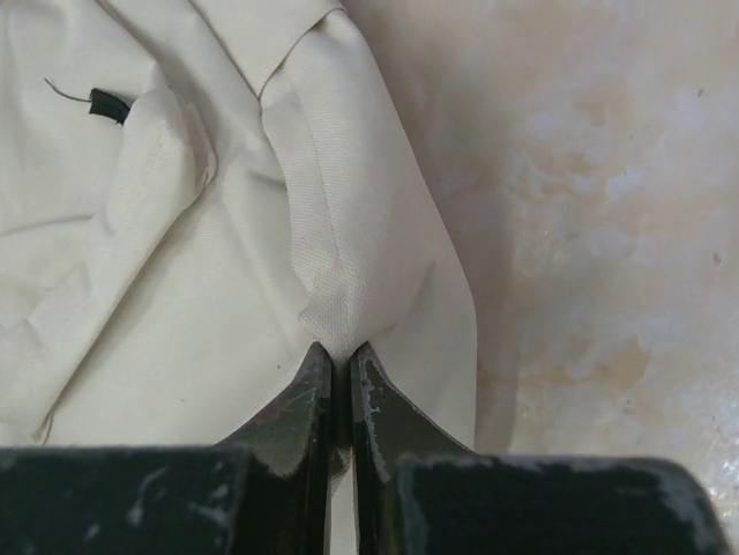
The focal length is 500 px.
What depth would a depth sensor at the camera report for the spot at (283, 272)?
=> 19.9 cm
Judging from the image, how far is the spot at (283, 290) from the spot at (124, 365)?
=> 10.0 cm
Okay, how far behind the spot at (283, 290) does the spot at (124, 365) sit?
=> 3.9 cm
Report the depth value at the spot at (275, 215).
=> 20.1 cm
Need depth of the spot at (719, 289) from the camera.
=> 16.6 cm
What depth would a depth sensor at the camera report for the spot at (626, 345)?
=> 18.0 cm
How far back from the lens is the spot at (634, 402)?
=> 18.1 cm
